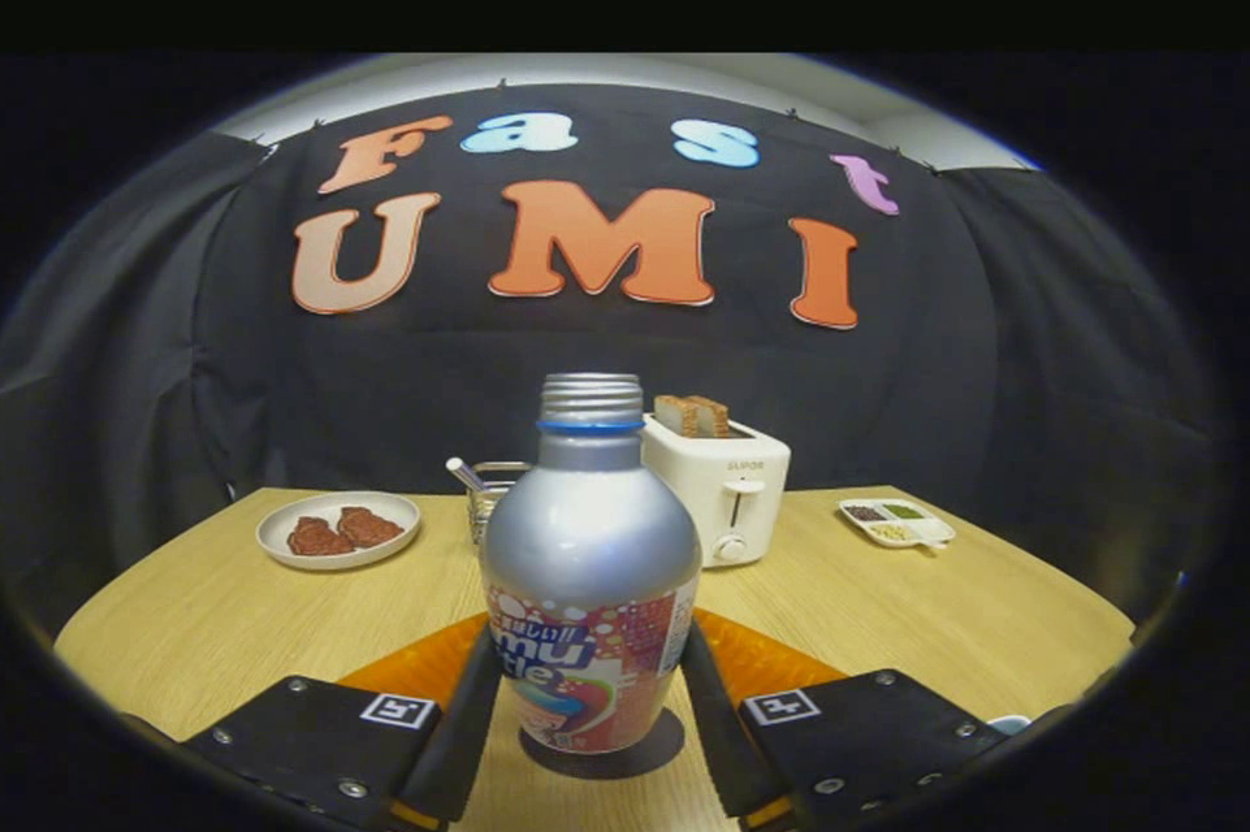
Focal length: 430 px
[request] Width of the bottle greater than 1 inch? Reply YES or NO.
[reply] YES
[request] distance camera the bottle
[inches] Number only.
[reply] 3.7
